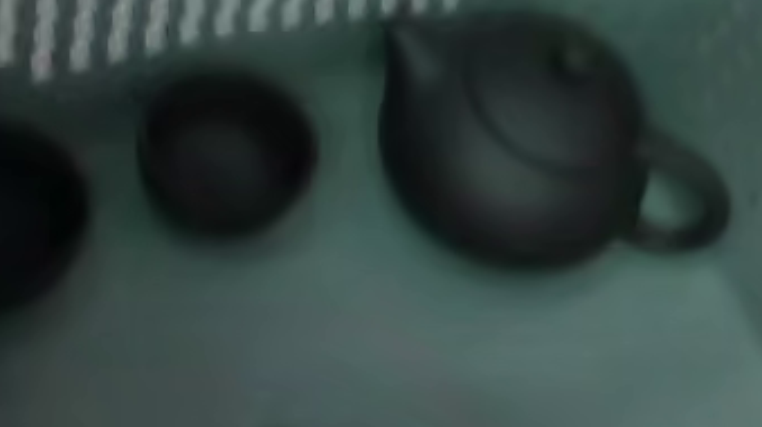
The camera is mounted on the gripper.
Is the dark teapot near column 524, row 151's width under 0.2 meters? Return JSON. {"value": true}
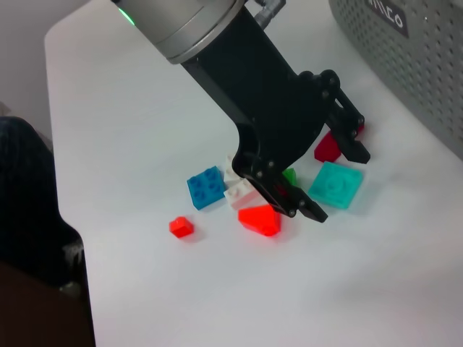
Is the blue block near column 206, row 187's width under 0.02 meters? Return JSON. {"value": false}
